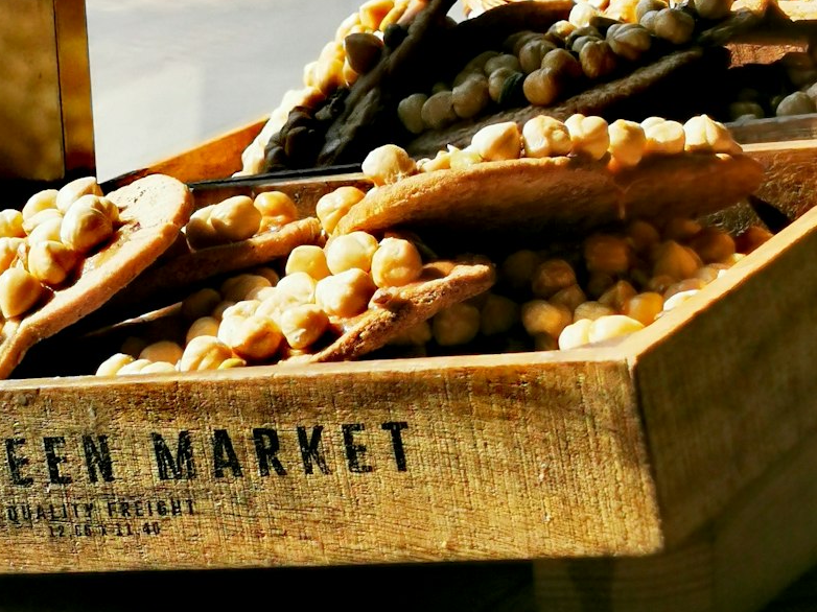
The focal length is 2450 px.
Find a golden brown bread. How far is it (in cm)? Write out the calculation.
Pixel: (554, 194)
Opposite edges: (345, 215), (759, 178)
Span in pixels = √((759 − 345)² + (215 − 178)²) = 416 px
True span ≈ 13.8 cm
Distance from the camera = focal length × true span / span in pixels = 2450 × 13.8 / 416 = 81.3 cm
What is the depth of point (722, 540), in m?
0.760
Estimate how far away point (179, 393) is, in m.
0.767
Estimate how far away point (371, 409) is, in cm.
75.4
